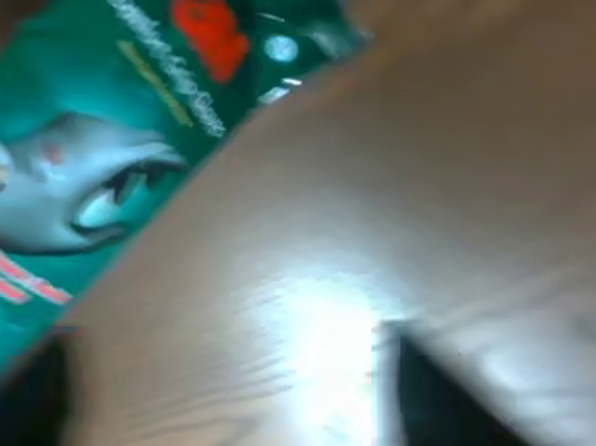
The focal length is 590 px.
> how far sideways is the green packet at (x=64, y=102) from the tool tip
Left: 6.9 centimeters.
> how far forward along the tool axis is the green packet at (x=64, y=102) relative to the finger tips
About 16.9 centimeters.
